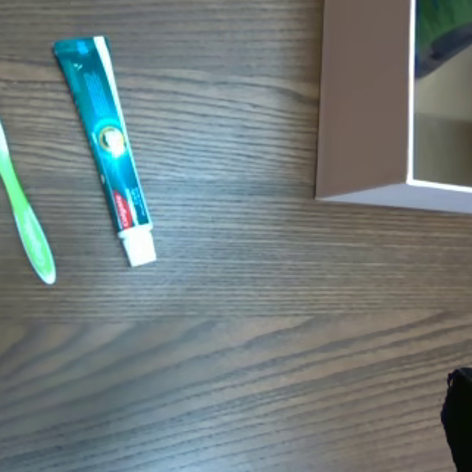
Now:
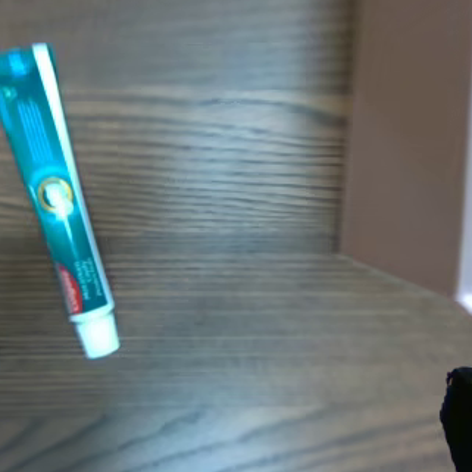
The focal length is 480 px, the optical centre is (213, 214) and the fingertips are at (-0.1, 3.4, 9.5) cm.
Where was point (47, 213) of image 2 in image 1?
[105, 152]
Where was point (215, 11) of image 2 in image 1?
[223, 19]
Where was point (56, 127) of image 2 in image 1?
[111, 91]
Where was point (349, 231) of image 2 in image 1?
[322, 178]
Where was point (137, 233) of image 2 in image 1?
[167, 177]
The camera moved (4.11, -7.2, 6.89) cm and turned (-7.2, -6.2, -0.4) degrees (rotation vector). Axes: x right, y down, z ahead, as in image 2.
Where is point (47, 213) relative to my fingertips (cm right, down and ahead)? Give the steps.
In image 1: (105, 152)
Lens distortion: small
With the camera's turn undone = (105, 152) rotated by (7.2, 6.2, 0.4) degrees = (157, 90)
Parallax in y = 90 - 213 = -123 px
Pixels from centre = 90 - 214 = -124 px
Depth = (focal length × move down - pixels from centre × move ahead) / parallax = (480 × (-7.2) - (-124) × 6.89) / (-123) = (-3456 - (-854.36)) / (-123) = -2601.64 / (-123) = 21.2 cm
Right of the camera = (x - centre x) × depth / focal length = (47 - 213) × 21.2 / 480 = -7.3 cm
Down from the camera = (y - centre y) × depth / focal length = (213 - 214) × 21.2 / 480 = 0.0 cm
From the fingertips = (right, down, depth) - fingertips = (-7.3, 0.0, 21.2) - (-0.1, 3.4, 9.5) = (-7.2, -3.4, 11.7) cm
If I closed now, would that point be between the fingertips? no
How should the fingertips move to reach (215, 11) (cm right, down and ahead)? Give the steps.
In image 1: (223, 19)
Lens distortion: small
With the camera's turn undone = (223, 19) rotated by (7.2, 6.2, 0.4) degrees = (279, -57)
Parallax in y = -57 - 11 = -68 px
Pixels from centre = -57 - 214 = -271 px
Depth = (focal length × move down - pixels from centre × move ahead) / parallax = (480 × (-7.2) - (-271) × 6.89) / (-68) = (-3456 - (-1867.19)) / (-68) = -1588.81 / (-68) = 23.4 cm
Right of the camera = (x - centre x) × depth / focal length = (215 - 213) × 23.4 / 480 = 0.1 cm
Down from the camera = (y - centre y) × depth / focal length = (11 - 214) × 23.4 / 480 = -9.9 cm
From the fingertips = (right, down, depth) - fingertips = (0.1, -9.9, 23.4) - (-0.1, 3.4, 9.5) = (0.2, -13.3, 13.9) cm
If I closed now, would that point be between the fingertips? no
